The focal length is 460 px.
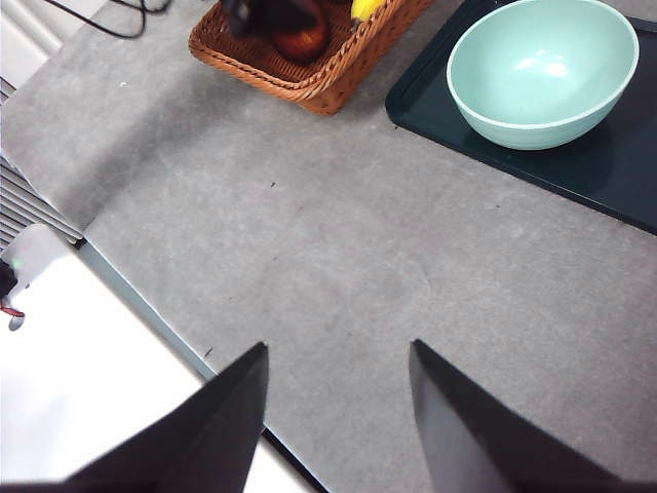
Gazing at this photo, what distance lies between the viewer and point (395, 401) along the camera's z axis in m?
0.304

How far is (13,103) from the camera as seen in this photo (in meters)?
0.648

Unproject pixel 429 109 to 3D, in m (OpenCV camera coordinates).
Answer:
(0.080, -0.117, 0.400)

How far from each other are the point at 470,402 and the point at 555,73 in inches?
13.90

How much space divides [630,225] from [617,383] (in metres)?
0.104

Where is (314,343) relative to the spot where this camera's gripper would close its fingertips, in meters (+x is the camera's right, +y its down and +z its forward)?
(-0.017, 0.043, 0.217)

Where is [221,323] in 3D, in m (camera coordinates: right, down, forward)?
(-0.094, 0.063, 0.376)

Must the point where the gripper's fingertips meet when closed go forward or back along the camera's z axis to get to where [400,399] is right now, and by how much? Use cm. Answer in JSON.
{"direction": "forward", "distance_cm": 18.0}

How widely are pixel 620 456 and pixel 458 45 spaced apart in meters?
0.286

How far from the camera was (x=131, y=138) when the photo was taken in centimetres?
52.4

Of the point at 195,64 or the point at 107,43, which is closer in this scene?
the point at 195,64

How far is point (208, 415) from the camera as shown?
0.277 feet

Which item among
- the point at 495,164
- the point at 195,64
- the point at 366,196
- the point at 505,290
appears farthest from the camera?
the point at 195,64

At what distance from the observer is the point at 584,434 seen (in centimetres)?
26.3

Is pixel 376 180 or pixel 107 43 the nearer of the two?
pixel 376 180

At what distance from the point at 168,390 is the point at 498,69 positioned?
366mm

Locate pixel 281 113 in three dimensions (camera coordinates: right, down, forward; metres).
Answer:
(-0.055, -0.132, 0.461)

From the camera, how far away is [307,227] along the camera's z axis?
38.9cm

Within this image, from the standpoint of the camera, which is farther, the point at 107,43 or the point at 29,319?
the point at 107,43

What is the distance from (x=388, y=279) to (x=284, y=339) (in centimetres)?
9.0

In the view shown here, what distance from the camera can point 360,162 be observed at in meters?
0.401

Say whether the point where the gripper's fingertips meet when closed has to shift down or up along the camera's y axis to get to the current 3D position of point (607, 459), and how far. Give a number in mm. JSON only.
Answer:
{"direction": "down", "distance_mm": 88}

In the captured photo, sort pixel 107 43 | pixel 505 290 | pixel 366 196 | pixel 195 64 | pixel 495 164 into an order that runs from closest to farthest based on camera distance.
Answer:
pixel 505 290, pixel 495 164, pixel 366 196, pixel 195 64, pixel 107 43

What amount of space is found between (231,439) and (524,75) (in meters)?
0.373

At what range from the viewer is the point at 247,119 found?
474mm

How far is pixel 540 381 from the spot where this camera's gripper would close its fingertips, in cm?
20.7

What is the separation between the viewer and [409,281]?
1.105 ft
